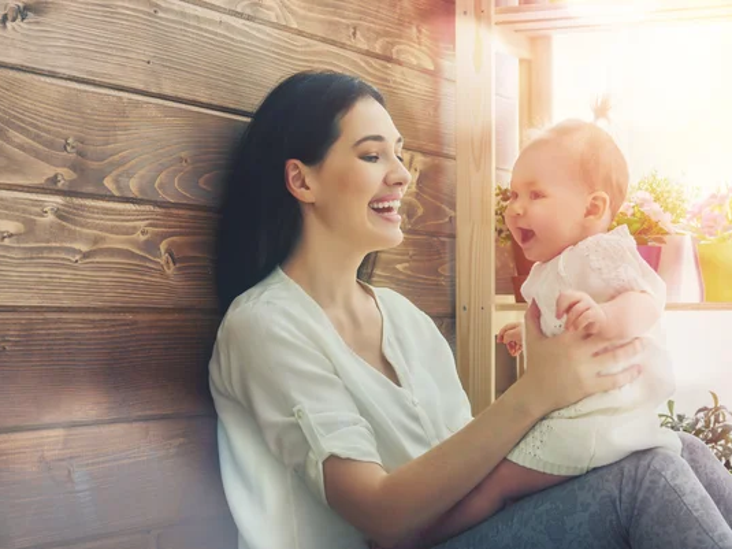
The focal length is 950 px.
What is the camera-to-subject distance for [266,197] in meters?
1.62

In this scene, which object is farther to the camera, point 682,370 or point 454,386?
point 682,370

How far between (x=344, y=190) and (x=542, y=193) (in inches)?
12.9

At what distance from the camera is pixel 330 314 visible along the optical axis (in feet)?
5.37

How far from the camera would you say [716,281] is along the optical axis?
2092 mm

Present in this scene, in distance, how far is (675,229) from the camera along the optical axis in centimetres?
213

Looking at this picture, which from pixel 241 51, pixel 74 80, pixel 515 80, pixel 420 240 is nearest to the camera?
pixel 74 80

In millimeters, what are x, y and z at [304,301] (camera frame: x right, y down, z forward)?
(-102, 45, 1574)

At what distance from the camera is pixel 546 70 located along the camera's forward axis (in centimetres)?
260

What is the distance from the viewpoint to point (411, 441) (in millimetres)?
1602

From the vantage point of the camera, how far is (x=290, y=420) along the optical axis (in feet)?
4.70

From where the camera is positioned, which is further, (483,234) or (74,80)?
(483,234)

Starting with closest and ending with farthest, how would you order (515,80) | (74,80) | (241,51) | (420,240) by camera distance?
(74,80)
(241,51)
(420,240)
(515,80)

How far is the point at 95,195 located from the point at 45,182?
0.28 ft

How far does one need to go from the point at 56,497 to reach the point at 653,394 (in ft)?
2.91

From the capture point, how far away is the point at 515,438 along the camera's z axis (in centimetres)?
141

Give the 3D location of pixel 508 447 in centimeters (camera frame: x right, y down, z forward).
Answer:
(21, 25, 140)

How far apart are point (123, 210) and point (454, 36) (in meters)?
1.01

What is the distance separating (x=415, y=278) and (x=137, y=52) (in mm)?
818

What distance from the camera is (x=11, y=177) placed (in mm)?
1300

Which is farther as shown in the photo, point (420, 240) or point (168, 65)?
point (420, 240)

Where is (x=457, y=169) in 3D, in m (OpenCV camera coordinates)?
(0.20, -0.23, 2.13)

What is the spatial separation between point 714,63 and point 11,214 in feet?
6.42
